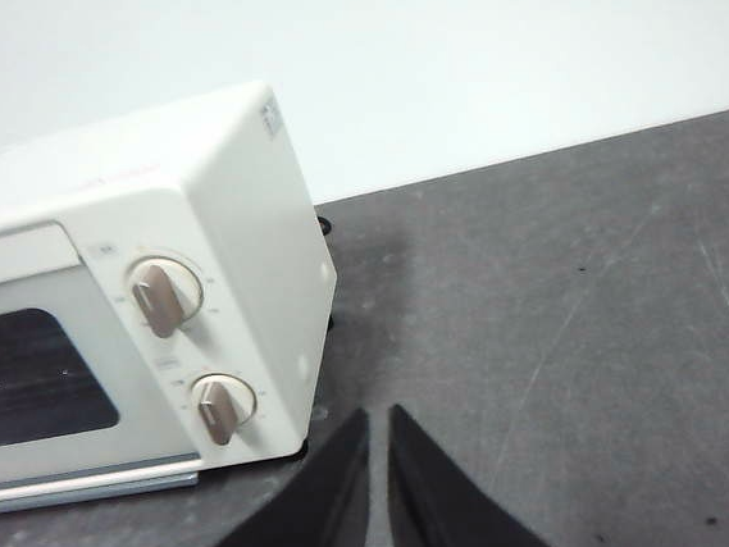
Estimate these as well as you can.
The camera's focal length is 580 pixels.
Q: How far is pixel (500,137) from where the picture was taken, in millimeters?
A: 712mm.
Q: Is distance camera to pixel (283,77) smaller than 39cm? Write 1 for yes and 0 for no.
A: 0
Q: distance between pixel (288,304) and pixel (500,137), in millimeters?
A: 448mm.
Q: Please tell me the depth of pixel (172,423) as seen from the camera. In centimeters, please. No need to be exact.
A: 34cm.
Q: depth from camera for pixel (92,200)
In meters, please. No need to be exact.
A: 0.27m.
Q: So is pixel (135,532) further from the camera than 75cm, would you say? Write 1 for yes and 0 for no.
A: 0
